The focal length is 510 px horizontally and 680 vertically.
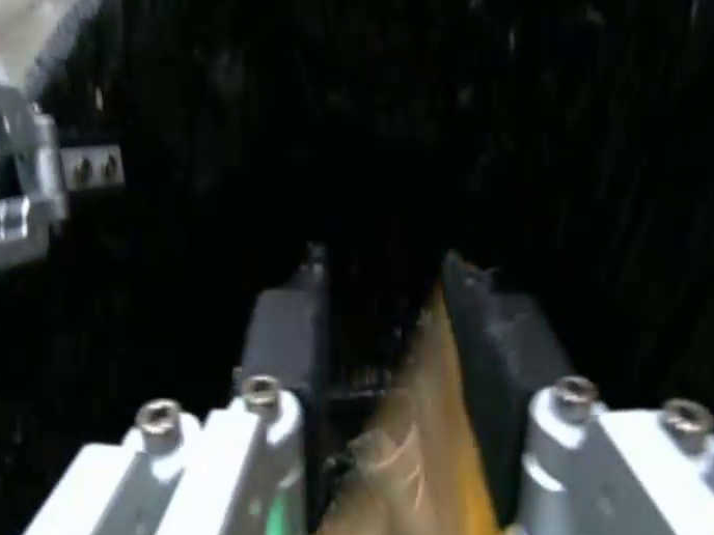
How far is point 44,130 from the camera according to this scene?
5.78 inches

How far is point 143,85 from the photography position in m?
0.19

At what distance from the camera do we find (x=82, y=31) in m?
0.17

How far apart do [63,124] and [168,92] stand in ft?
0.14

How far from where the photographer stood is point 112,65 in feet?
0.59

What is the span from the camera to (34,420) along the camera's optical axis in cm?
17.2

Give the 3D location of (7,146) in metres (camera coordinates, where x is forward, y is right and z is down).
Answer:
(0.138, -0.098, -0.025)

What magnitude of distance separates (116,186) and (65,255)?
0.085 ft

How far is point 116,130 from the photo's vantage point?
0.18 meters

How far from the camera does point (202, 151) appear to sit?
0.21 metres

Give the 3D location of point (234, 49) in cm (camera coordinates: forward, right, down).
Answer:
(20.9, -5.1, -6.8)

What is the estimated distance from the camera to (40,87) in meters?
0.16

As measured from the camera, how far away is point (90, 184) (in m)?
0.17

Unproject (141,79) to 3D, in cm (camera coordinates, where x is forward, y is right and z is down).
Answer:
(19.0, -8.2, -5.4)
